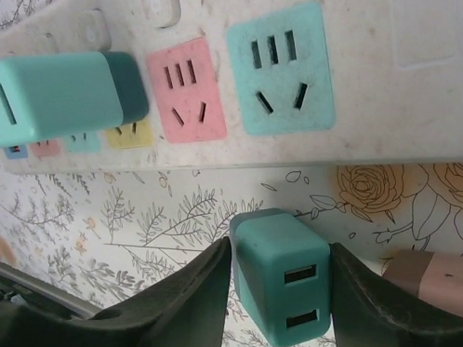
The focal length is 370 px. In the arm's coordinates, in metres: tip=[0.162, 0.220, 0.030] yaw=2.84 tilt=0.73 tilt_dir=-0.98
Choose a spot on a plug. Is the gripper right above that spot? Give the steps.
Plug: pixel (282, 260)
Spot straight below the gripper: (278, 250)
Error right in the picture ~ 0.015 m
Error up in the picture ~ 0.011 m (measured in the arm's xy plane; from this camera angle, the point appears below the landing spot)
Picture right, in the arm's axes = (cos(yaw), sin(yaw)) = (cos(2.84), sin(2.84)) = (-0.955, 0.297)
Picture up, in the arm's axes = (-sin(yaw), cos(yaw)) = (-0.297, -0.955)
Move = error right * picture right + error up * picture up = 0.015 * (-0.955, 0.297) + 0.011 * (-0.297, -0.955) = (-0.018, -0.006) m
Goal = tip + move = (0.162, 0.220) + (-0.018, -0.006) = (0.144, 0.214) m
Length of the move = sqrt((-0.018)**2 + (-0.006)**2) = 0.019 m
Lined up (within 0.02 m)? 0.019 < 0.02, so yes
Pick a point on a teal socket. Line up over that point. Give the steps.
Teal socket: pixel (40, 98)
Spot straight below the gripper: (278, 250)
Error right in the picture ~ -0.054 m
Error up in the picture ~ 0.062 m
Picture right, in the arm's axes = (cos(yaw), sin(yaw)) = (cos(2.84), sin(2.84)) = (-0.955, 0.297)
Picture up, in the arm's axes = (-sin(yaw), cos(yaw)) = (-0.297, -0.955)
Move = error right * picture right + error up * picture up = -0.054 * (-0.955, 0.297) + 0.062 * (-0.297, -0.955) = (0.033, -0.075) m
Goal = tip + move = (0.162, 0.220) + (0.033, -0.075) = (0.195, 0.145) m
Length of the move = sqrt(0.033**2 + (-0.075)**2) = 0.082 m
Lined up before the move (within 0.02 m)? 0.082 >= 0.02, so no
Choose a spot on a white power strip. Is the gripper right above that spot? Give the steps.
White power strip: pixel (432, 72)
Spot straight below the gripper: (278, 250)
Error right in the picture ~ 0.051 m
Error up in the picture ~ 0.072 m
Picture right, in the arm's axes = (cos(yaw), sin(yaw)) = (cos(2.84), sin(2.84)) = (-0.955, 0.297)
Picture up, in the arm's axes = (-sin(yaw), cos(yaw)) = (-0.297, -0.955)
Move = error right * picture right + error up * picture up = 0.051 * (-0.955, 0.297) + 0.072 * (-0.297, -0.955) = (-0.070, -0.054) m
Goal = tip + move = (0.162, 0.220) + (-0.070, -0.054) = (0.092, 0.166) m
Length of the move = sqrt((-0.070)**2 + (-0.054)**2) = 0.088 m
Lined up (within 0.02 m)? 0.088 >= 0.02, so no
